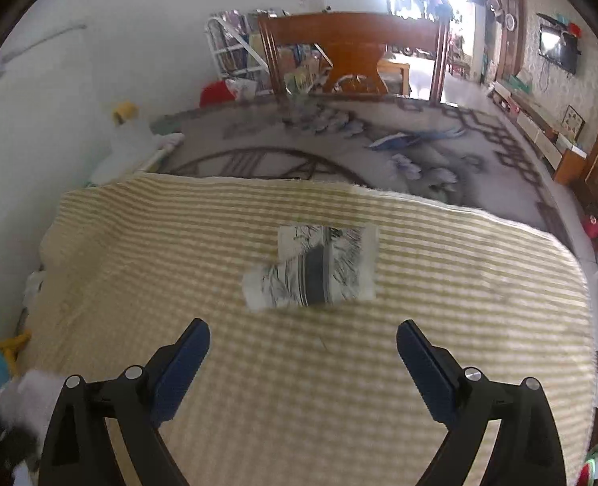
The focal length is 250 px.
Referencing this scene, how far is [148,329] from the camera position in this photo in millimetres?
178

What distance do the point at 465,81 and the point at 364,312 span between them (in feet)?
15.48

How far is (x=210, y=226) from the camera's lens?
0.24 meters

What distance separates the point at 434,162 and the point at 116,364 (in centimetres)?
40.8

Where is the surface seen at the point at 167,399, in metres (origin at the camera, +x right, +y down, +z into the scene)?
(-0.044, 0.051, 0.060)

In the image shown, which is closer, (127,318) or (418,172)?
(127,318)

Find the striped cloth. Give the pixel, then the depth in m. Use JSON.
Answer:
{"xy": [143, 246], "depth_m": 0.241}

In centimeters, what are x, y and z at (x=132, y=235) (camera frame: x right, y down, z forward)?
(-21.0, -1.2, 25.9)

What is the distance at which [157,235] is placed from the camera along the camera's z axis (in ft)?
0.81

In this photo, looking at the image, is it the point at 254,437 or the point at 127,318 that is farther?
the point at 127,318

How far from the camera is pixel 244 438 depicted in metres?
0.12

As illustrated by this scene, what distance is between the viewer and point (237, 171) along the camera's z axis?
301 mm

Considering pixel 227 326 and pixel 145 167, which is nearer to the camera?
pixel 227 326

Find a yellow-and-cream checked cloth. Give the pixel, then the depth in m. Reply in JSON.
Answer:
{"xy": [462, 306], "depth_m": 0.150}

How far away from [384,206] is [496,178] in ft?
0.59

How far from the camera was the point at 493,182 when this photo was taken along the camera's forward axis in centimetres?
22.7

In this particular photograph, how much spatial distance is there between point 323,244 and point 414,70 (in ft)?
13.37

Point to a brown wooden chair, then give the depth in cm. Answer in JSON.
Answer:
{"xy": [354, 51], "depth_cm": 39.8}

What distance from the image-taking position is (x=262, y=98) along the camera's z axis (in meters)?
0.48

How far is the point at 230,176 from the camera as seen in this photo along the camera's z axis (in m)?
0.30
